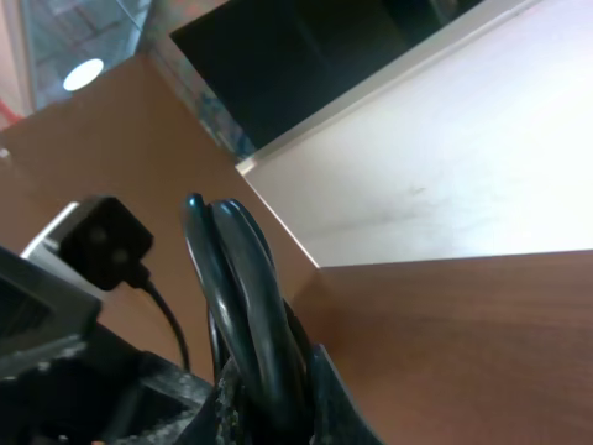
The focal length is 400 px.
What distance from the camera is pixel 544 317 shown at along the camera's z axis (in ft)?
1.851

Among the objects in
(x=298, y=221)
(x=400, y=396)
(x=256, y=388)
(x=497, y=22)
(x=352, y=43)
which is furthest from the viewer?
(x=352, y=43)

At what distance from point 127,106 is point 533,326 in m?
0.968

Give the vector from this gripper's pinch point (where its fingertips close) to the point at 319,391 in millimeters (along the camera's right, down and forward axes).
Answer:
(5, -5, -26)

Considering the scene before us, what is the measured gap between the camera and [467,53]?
1.723 ft

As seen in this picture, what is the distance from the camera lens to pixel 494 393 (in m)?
0.520

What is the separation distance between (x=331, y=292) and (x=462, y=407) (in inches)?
20.84

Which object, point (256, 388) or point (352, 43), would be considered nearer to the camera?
point (256, 388)

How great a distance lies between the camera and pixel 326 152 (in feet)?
2.757

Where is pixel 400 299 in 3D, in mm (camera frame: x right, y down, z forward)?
(211, 157, 817)

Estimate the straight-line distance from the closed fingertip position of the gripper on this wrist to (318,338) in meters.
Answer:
0.848

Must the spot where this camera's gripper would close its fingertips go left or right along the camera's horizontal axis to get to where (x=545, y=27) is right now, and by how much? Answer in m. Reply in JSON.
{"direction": "right", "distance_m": 0.282}

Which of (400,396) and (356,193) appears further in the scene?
(356,193)

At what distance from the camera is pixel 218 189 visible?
109.1 centimetres

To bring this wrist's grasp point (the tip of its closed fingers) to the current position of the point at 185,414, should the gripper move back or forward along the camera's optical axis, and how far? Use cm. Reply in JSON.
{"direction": "forward", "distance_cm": 9.9}

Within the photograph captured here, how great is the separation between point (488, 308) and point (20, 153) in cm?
96.9

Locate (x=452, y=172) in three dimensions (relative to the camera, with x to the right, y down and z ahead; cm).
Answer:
(26.0, -8.3, 66.9)

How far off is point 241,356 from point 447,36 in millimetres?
590

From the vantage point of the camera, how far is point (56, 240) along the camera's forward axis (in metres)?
0.210

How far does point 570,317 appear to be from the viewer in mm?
537

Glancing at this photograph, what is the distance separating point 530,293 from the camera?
2.002 ft

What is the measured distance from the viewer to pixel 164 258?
0.991 m

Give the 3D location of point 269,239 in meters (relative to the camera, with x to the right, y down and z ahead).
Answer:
(-0.077, 0.048, 1.158)

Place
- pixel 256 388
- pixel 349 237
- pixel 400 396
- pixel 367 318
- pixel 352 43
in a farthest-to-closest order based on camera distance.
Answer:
pixel 352 43, pixel 349 237, pixel 367 318, pixel 400 396, pixel 256 388

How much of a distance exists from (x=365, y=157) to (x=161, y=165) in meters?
0.533

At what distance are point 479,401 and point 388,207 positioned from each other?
40.9 centimetres

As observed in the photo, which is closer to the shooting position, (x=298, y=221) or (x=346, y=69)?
(x=298, y=221)
